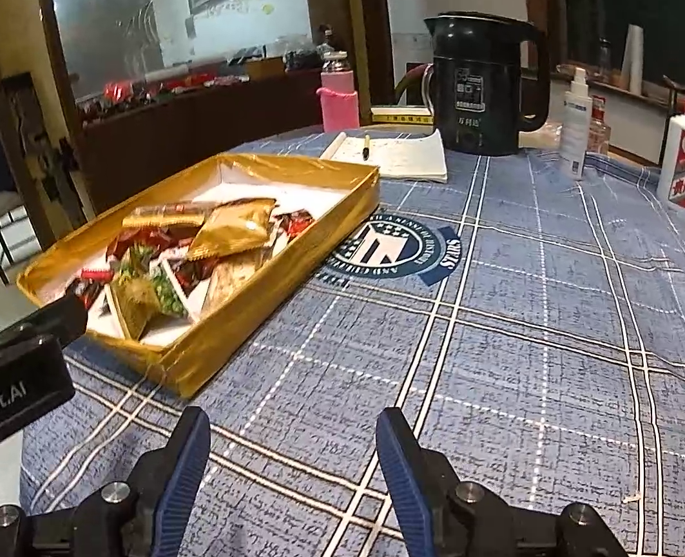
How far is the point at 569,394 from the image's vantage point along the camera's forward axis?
0.684 feet

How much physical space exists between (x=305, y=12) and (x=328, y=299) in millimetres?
1856

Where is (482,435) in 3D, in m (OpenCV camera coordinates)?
(0.077, 0.081, 0.191)

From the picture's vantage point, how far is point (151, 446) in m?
0.182

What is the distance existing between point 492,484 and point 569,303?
0.177m

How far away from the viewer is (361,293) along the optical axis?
0.298 meters

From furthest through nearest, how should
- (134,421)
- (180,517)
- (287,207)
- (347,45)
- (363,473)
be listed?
(347,45), (287,207), (134,421), (363,473), (180,517)

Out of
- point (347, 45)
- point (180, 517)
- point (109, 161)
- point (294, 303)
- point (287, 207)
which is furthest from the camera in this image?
point (347, 45)

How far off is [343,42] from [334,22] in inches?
4.42

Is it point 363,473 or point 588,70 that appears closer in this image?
point 363,473

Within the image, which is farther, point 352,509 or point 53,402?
point 352,509

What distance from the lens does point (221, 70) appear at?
1495 millimetres

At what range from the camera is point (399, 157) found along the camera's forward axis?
21.95 inches

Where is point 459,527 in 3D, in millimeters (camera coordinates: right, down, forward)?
(26, 50, 68)

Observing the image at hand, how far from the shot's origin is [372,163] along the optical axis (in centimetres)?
54.7

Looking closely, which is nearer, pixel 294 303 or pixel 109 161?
pixel 294 303

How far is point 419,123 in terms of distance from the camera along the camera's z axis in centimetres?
90.8

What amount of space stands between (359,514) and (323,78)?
0.810 meters

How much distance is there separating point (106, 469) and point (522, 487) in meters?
0.219

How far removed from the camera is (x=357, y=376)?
0.229 meters

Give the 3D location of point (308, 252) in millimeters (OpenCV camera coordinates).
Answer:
(-26, -20, 299)

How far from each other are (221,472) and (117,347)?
0.095 metres

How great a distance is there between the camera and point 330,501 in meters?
0.164
